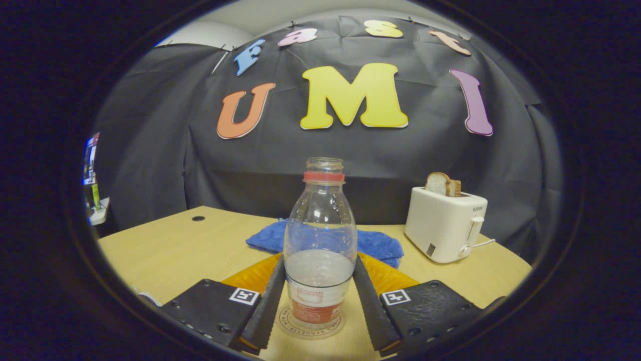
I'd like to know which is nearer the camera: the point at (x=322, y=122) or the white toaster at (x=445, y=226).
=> The white toaster at (x=445, y=226) sits closer.
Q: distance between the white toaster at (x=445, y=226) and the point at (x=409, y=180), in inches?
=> Straight line: 9.1 in.
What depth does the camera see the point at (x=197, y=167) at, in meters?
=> The point at (x=197, y=167) sits about 0.762 m away.
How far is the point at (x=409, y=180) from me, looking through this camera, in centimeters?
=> I'd say 45.1 cm.
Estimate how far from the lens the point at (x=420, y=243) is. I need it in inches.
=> 13.0 in or so.
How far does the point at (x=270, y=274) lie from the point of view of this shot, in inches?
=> 3.6 in.
